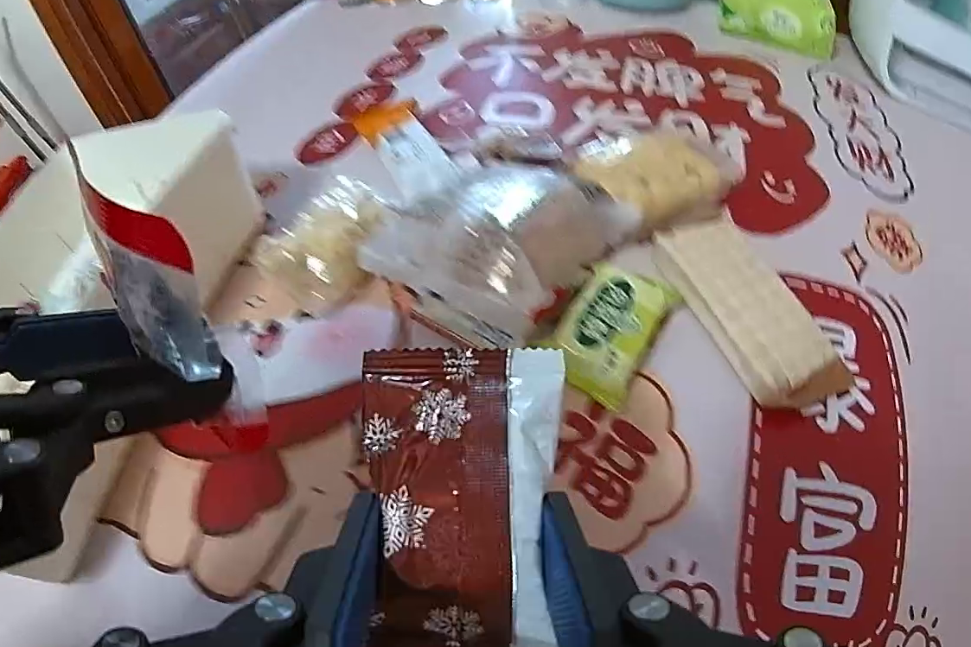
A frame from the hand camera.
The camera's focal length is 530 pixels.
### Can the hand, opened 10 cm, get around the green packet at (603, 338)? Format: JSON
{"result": true}

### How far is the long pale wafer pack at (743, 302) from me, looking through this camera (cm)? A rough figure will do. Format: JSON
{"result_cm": 24}

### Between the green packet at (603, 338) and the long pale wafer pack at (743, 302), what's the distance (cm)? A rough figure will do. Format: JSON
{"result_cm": 8}

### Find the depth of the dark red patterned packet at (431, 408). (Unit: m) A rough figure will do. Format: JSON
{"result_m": 0.13}

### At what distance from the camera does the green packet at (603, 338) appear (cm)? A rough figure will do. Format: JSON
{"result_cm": 24}

